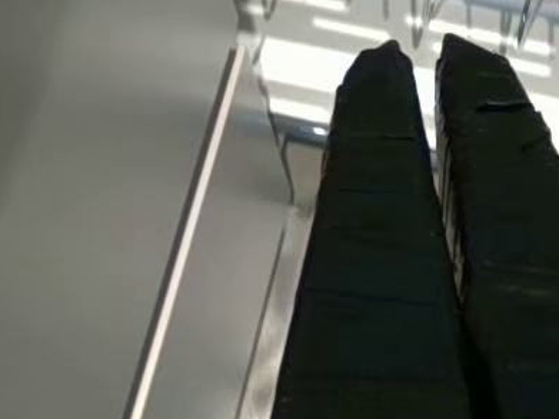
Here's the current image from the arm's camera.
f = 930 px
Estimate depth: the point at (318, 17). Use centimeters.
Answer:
77.3
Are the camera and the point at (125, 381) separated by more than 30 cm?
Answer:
yes
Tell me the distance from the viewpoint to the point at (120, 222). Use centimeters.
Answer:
38.2
